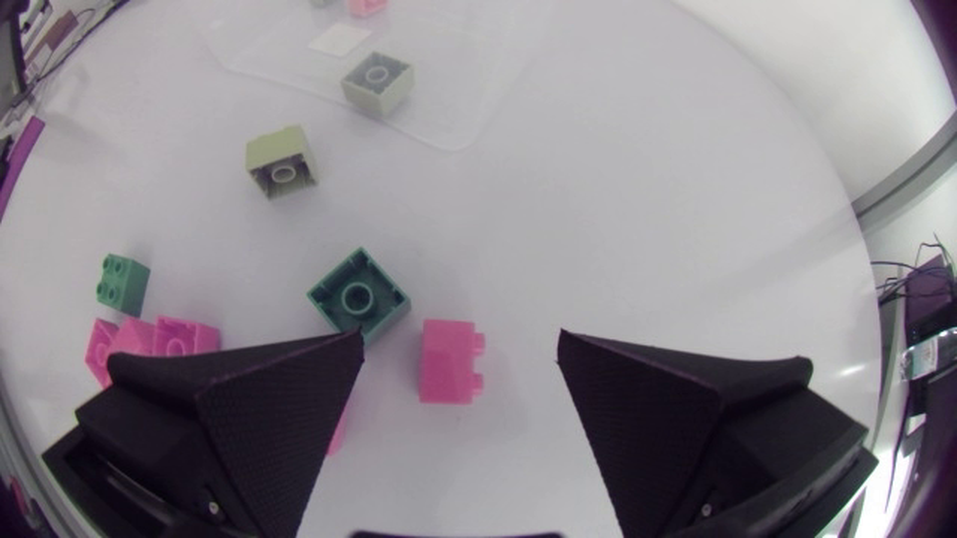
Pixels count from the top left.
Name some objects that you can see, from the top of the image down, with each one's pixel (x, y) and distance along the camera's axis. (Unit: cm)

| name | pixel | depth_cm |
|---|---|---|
| clear plastic container | [465, 56] | 22.1 |
| light green toy brick | [380, 82] | 17.3 |
| light green toy brick | [283, 162] | 14.8 |
| dark green toy brick | [358, 292] | 13.7 |
| pink toy brick | [450, 348] | 12.0 |

